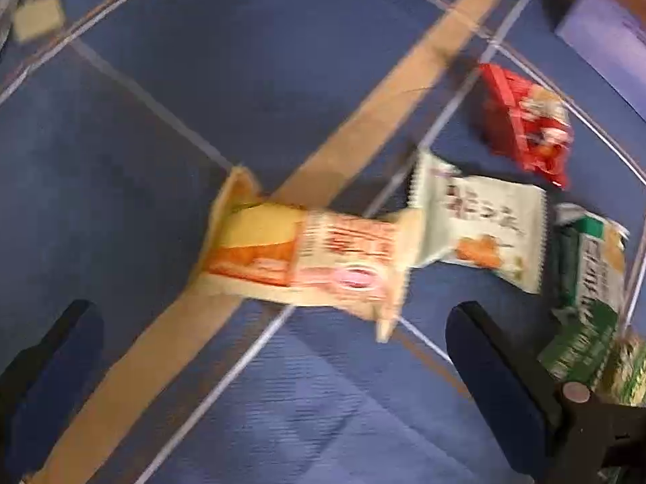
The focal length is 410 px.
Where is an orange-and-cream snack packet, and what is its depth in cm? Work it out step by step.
Position in the image: (308, 257)
Edges: (213, 219), (407, 277)
Size in pixels = sqrt((407 - 213)^2 + (277 - 219)^2) = 202 px
Real size: about 9.5 cm
Depth = focal length * real size / size in pixels = 410 * 9.5 / 202 = 19.3 cm
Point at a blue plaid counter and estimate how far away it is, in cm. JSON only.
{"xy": [59, 196], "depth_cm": 21.6}
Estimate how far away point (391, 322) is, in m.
0.181
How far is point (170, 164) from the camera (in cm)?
22.7
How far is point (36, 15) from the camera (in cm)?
25.7
